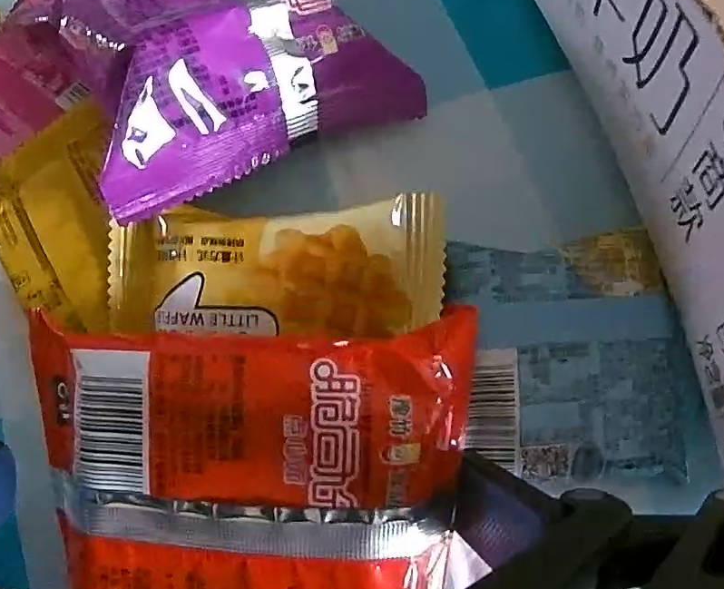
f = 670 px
Point (x=310, y=38) has a depth from the camera of 6.5 inches.
The z-distance from the camera to point (x=147, y=373) is 5.1 inches.
The segment joining point (x=159, y=269) and point (x=523, y=329) has a length of 3.5 inches.
The scene depth at point (x=142, y=427) is 5.1 inches.
The Euclidean distance from point (x=147, y=373) to point (x=310, y=38) measures 3.7 inches.
Point (x=523, y=329) lies at roughly 6.2 inches from the camera.
Point (x=159, y=269) lies at roughly 6.3 inches from the camera.
From where the picture was taken, point (x=256, y=53) is about 6.2 inches away.
